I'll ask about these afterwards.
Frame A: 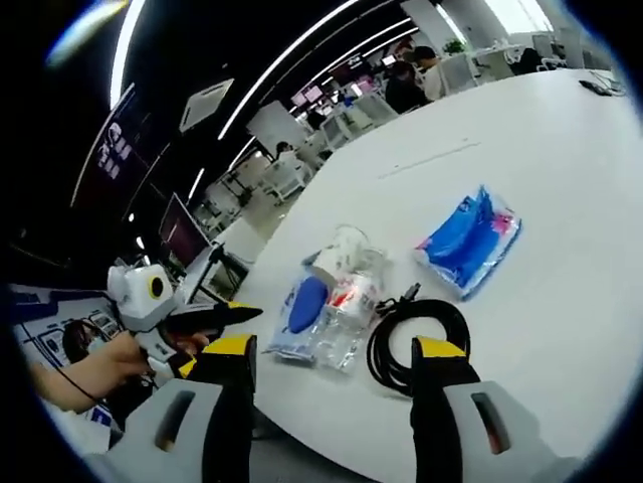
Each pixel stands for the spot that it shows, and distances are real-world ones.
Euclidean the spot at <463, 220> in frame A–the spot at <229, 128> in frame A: 5.817m
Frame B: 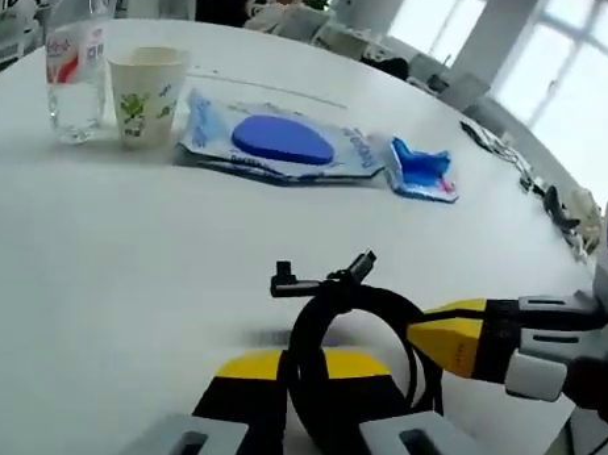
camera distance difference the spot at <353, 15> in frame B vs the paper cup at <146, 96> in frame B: 4.061m
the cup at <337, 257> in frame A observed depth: 0.300m
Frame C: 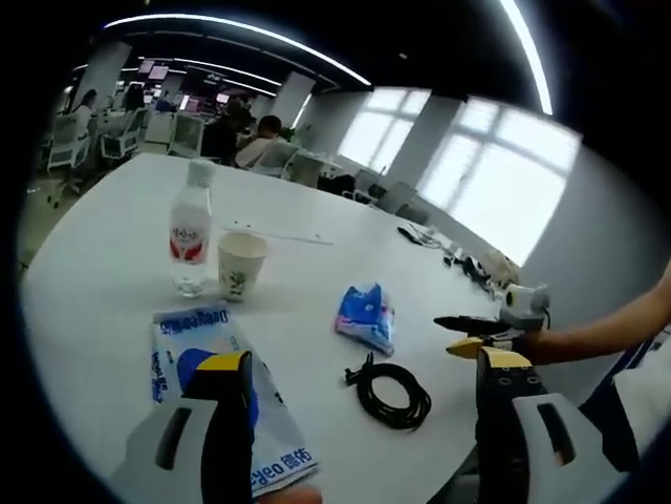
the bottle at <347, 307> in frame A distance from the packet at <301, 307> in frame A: 0.145m
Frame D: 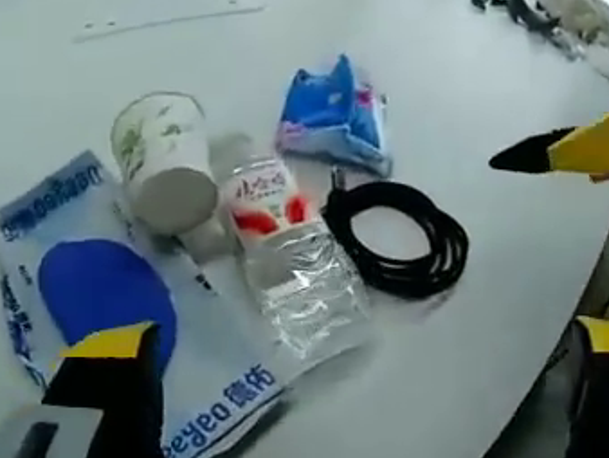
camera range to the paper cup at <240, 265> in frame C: 0.249m
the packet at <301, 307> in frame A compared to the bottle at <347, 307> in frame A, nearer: The bottle
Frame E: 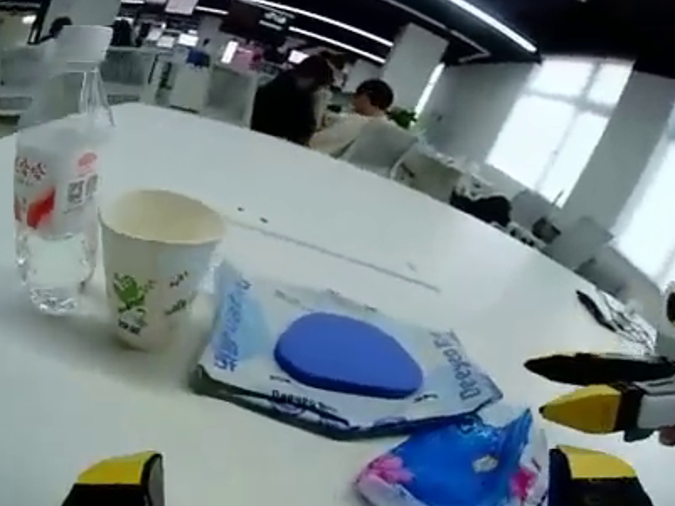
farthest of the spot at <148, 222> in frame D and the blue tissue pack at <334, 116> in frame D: The blue tissue pack at <334, 116> in frame D
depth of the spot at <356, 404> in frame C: 0.230m
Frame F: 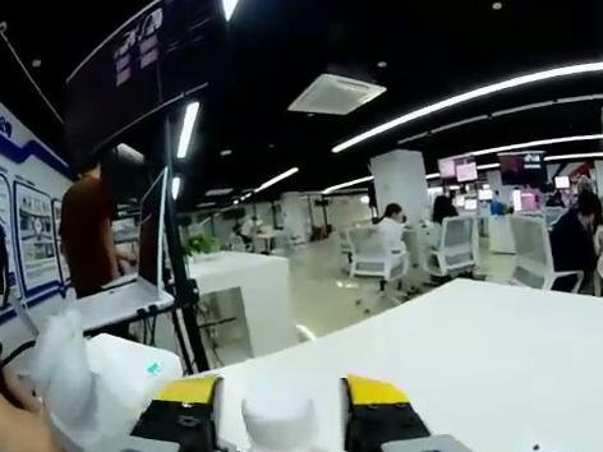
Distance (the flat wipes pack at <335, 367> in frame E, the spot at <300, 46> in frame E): 6.557m
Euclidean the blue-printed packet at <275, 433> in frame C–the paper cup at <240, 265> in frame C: 0.197m
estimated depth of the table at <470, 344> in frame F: 0.391m
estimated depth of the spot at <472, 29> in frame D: 0.687m
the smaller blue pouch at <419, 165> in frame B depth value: 0.342m
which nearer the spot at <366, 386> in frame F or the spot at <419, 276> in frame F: The spot at <366, 386> in frame F
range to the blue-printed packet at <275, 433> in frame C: 0.153m
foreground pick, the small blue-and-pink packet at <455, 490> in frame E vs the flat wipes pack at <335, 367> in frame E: The small blue-and-pink packet
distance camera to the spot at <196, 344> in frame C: 0.182m
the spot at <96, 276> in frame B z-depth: 0.130m
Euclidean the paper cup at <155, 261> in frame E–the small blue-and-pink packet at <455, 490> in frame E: 0.200m
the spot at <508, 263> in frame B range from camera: 0.317m
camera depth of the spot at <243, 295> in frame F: 1.831m
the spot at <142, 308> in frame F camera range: 0.396m
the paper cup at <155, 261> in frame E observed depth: 0.161m
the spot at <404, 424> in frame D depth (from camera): 0.208m
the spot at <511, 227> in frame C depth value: 1.950m
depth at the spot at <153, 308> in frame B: 0.134m
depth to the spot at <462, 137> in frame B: 0.714m
